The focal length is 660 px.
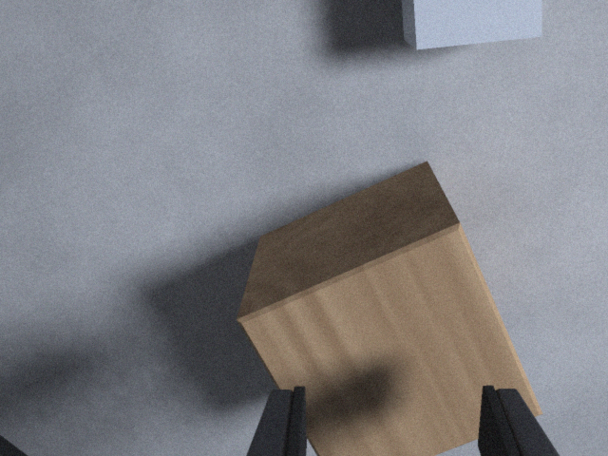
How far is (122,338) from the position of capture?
8.24 inches

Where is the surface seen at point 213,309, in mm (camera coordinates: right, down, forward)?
(-28, 25, 204)

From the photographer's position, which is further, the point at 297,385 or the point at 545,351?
the point at 545,351

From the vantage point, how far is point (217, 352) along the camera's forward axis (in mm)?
210

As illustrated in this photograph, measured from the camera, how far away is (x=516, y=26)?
145mm

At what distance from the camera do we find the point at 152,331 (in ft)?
0.682

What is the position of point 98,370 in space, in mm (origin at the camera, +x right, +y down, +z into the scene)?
(-65, 45, 214)

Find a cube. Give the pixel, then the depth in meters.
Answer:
(381,322), 0.144 meters

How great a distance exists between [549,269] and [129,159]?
0.127 metres

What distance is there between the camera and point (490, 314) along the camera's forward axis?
0.468 feet

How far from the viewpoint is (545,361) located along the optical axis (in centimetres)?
20.6

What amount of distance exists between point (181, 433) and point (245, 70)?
0.121 m

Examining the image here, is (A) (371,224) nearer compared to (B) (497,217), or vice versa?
(A) (371,224)

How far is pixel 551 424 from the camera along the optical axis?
215mm

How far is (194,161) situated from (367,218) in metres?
0.055

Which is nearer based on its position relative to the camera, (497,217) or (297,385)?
(297,385)

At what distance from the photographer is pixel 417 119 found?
181 mm

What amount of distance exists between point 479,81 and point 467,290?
6.6 cm
